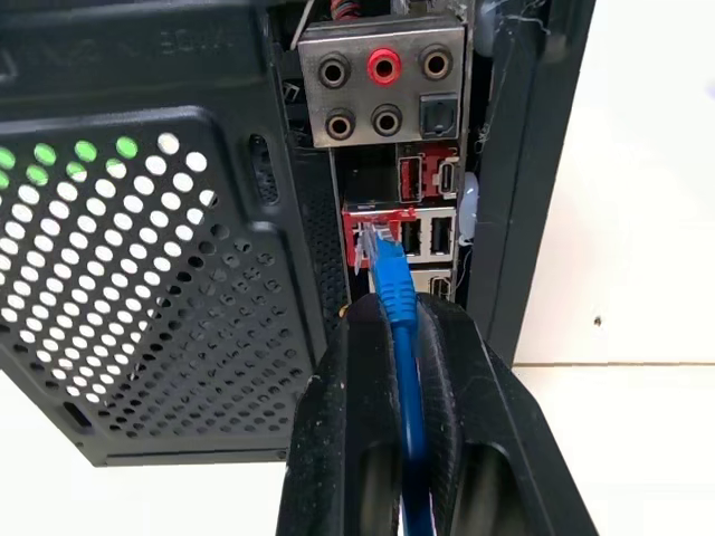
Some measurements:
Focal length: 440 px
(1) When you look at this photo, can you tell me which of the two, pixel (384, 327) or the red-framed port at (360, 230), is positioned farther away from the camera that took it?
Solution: The red-framed port at (360, 230)
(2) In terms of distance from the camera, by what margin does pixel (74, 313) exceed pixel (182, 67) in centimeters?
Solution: About 5 cm
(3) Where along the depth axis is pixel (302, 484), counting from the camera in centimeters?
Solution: About 6 cm
